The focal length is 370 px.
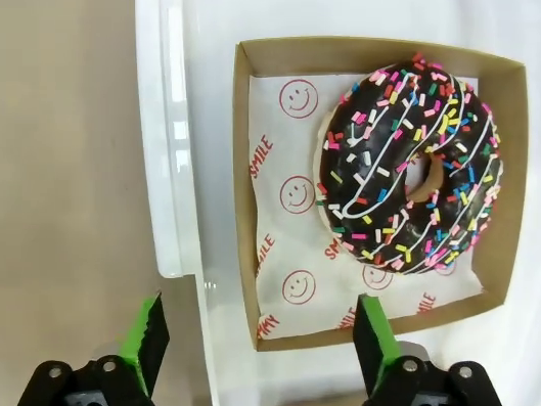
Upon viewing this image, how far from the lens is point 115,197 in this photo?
0.17 metres

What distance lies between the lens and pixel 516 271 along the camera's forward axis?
0.21m

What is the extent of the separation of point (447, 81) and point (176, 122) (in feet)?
0.37

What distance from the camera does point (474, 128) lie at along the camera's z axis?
140 mm

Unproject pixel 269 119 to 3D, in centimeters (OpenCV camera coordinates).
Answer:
(0.0, -3.8, 16.4)

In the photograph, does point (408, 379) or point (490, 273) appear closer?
point (408, 379)

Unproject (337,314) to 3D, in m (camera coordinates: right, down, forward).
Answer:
(0.037, 0.060, 0.193)

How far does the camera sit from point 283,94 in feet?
0.53

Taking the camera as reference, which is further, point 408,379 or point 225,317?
point 225,317

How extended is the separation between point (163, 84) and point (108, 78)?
0.04 meters

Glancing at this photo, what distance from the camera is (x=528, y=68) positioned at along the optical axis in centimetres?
17.8

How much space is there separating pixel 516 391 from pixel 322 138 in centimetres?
29.4

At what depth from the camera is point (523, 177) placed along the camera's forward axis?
158 mm

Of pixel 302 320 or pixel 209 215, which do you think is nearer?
pixel 209 215

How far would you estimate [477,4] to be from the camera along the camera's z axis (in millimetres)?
164

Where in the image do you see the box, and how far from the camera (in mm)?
[243,154], 156 mm

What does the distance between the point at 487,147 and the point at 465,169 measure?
1.5cm

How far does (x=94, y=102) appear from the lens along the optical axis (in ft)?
0.52
